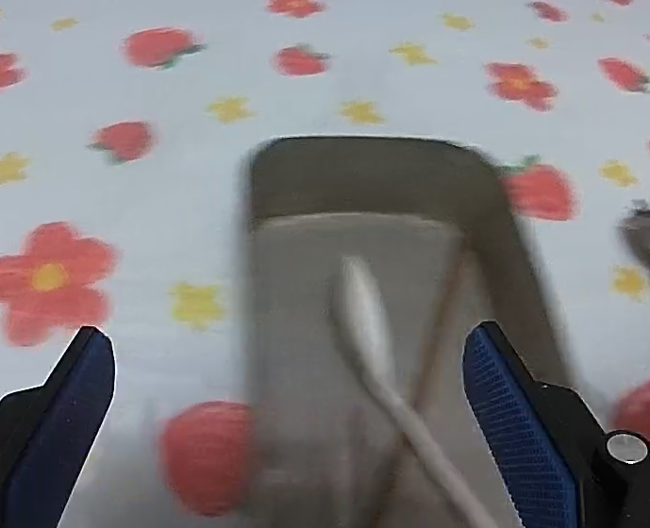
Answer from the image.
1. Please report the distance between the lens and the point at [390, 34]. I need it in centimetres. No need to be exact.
41
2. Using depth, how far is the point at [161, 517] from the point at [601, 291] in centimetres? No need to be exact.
25
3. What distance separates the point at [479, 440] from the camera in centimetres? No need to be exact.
24
